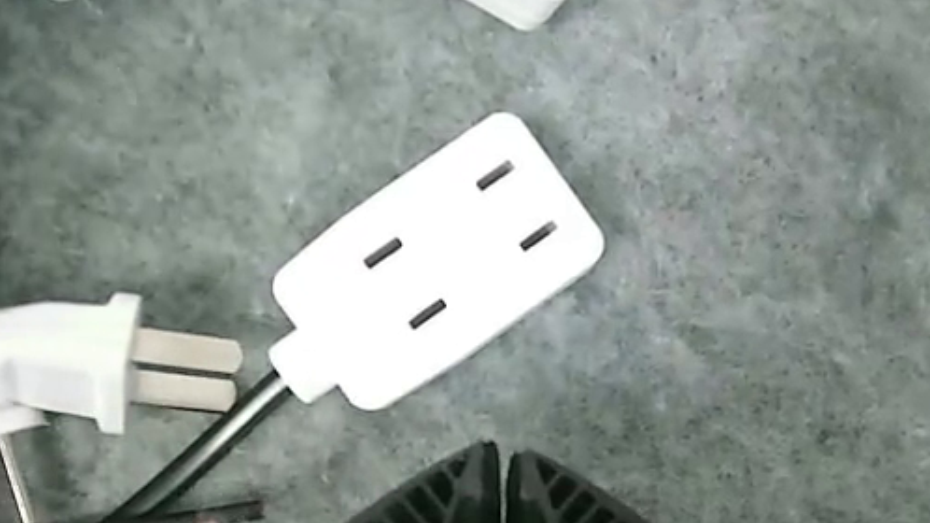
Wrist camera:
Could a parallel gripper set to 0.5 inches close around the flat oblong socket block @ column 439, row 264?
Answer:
No
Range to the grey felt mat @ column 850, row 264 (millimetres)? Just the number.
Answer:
168
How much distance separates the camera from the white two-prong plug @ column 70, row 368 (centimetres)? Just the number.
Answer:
12.8
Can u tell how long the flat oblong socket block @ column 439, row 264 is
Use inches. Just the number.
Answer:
2.3
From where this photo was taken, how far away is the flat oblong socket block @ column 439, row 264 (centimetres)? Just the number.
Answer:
14.0
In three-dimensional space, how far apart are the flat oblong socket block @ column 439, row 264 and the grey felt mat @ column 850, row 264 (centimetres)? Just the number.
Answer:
8.3
